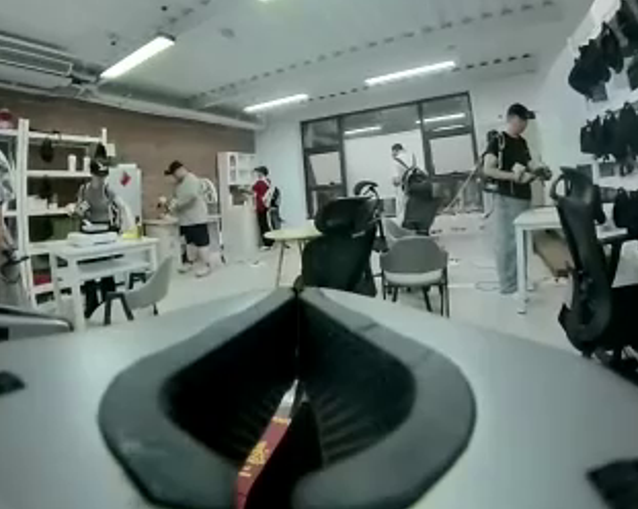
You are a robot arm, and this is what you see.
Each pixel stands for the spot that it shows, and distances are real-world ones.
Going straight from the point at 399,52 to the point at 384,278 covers 2.80 m.
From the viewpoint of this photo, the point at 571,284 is 1.30 m away.
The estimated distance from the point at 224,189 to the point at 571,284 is 4.89 m.
